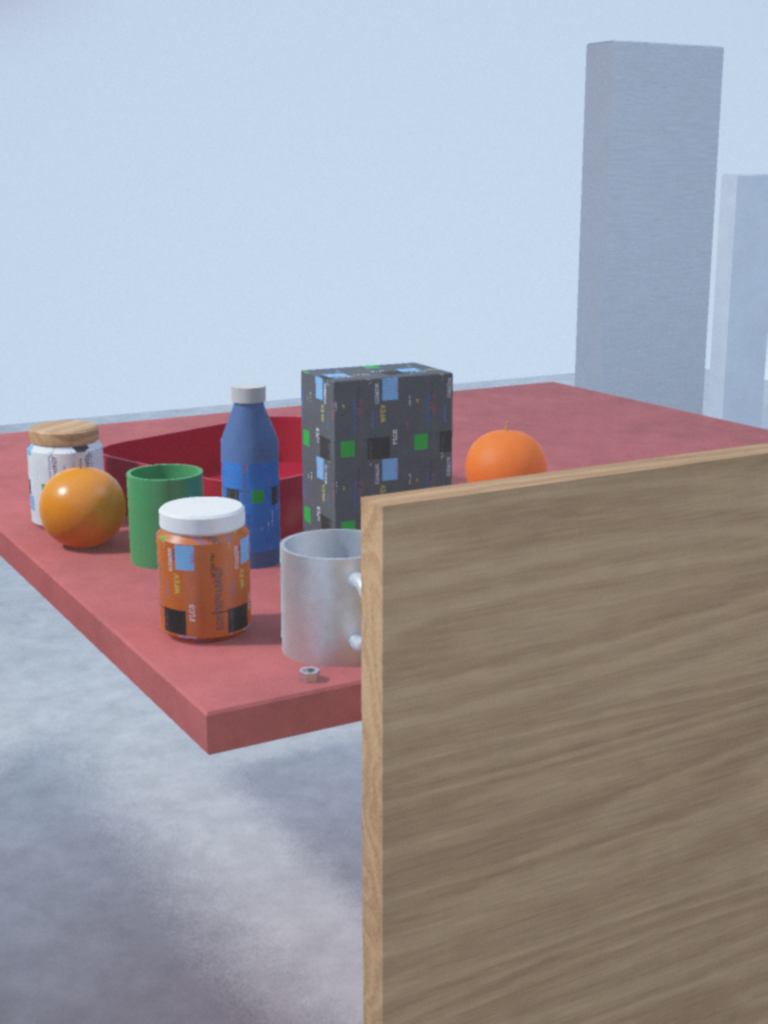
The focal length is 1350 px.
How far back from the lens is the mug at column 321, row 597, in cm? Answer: approximately 92.6 cm
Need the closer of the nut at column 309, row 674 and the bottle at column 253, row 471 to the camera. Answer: the nut
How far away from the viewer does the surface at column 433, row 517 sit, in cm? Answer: approximately 61.4 cm
